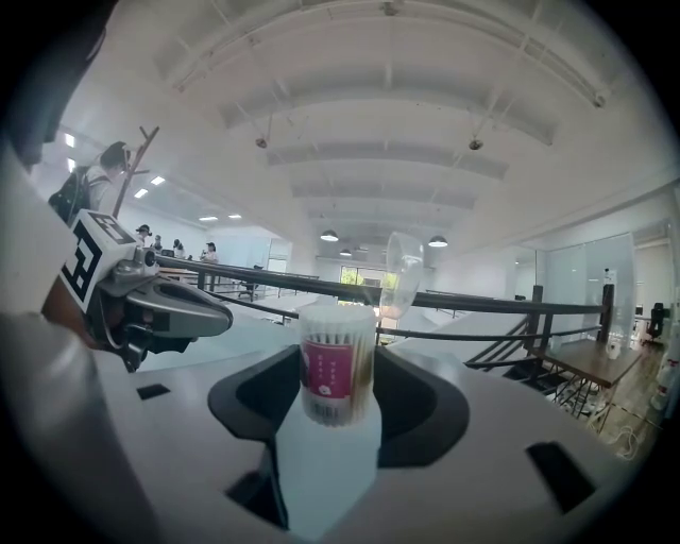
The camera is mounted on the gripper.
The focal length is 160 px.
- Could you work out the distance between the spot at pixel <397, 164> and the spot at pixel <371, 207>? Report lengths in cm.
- 192 cm.
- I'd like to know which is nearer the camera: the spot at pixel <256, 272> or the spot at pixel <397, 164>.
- The spot at pixel <256, 272>.
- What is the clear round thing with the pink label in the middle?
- It is a small see-through plastic tub packed with thin sticks that look like cotton swabs or toothpicks.
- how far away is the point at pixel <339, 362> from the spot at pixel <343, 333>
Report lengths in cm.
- 2 cm.
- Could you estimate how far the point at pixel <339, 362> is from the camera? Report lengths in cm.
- 8 cm.
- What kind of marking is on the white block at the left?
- It has a bold black-and-white square pattern, like a printed tracking marker.
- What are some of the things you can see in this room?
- A small clear tub, railings, a table, ceiling lamps and people
